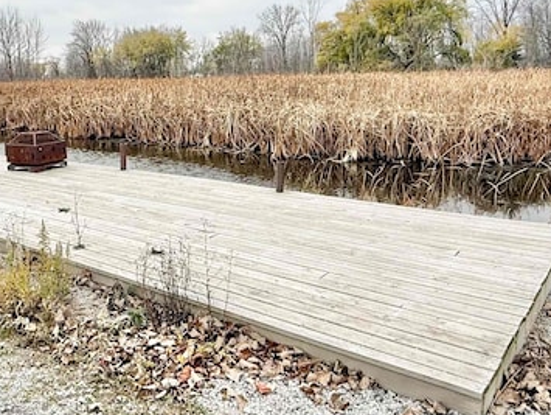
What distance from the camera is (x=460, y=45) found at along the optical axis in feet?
88.8

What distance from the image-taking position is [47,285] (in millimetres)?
3014

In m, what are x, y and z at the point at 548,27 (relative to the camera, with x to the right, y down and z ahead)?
(15.60, -10.51, 32.12)

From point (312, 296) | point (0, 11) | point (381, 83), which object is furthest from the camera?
point (0, 11)

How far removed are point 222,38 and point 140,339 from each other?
3098 cm

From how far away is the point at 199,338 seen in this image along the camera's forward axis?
2.83 m

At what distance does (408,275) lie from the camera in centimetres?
333

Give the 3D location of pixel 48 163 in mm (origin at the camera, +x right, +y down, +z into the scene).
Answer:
(-2814, -526, 6250)

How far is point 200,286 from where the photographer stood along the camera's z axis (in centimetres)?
309

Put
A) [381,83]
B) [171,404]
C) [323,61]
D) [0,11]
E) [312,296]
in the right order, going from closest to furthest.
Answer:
[171,404] → [312,296] → [381,83] → [323,61] → [0,11]

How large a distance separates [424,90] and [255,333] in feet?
30.4

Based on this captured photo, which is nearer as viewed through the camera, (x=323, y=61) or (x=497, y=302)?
(x=497, y=302)

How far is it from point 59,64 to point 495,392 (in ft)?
124

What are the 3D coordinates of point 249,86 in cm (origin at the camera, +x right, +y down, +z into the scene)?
(-63, -289, 1244)

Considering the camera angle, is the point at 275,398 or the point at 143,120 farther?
the point at 143,120

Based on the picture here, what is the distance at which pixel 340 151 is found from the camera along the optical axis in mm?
9246

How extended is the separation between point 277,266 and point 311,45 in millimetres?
32593

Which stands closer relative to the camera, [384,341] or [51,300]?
[384,341]

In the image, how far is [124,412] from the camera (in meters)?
2.29

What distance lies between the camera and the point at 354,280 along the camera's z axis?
3.21 meters

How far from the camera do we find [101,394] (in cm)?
241

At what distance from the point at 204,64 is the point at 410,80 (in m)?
16.2

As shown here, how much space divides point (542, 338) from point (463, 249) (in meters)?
0.82
